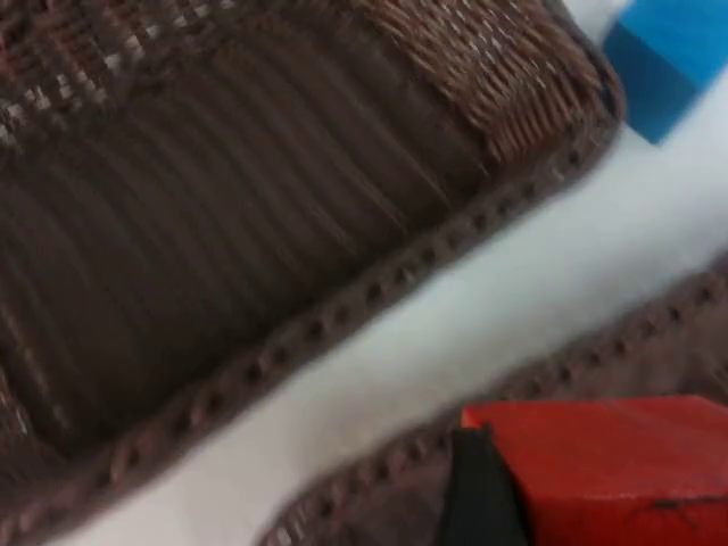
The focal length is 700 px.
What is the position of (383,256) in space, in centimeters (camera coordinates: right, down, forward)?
(0.6, -1.2, 29.1)

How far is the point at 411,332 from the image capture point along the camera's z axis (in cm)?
30.1

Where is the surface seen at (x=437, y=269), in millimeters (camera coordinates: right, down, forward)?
(23, -6, 238)

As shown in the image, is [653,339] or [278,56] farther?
[278,56]

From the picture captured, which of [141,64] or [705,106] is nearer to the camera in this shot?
[141,64]

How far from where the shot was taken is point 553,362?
9.29 inches

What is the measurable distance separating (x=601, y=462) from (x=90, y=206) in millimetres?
251

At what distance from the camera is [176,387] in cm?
27.4

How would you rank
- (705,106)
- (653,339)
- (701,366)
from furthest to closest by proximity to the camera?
(705,106)
(701,366)
(653,339)

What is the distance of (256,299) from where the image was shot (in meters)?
0.28

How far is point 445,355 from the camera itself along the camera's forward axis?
0.30 meters

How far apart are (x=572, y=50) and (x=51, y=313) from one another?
8.96 inches

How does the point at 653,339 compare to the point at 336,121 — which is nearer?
the point at 653,339

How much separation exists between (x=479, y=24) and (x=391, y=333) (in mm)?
133

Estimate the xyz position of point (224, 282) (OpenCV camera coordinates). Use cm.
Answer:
(-5.9, -0.1, 28.6)

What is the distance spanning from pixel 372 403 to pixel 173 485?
0.282ft

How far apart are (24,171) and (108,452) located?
0.15 m

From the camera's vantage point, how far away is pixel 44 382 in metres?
0.27

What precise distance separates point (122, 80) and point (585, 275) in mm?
221

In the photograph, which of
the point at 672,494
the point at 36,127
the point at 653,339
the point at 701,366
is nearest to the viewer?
the point at 672,494

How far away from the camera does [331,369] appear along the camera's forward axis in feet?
0.97

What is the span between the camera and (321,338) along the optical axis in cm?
22.8

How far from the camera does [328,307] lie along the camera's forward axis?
23.2 centimetres
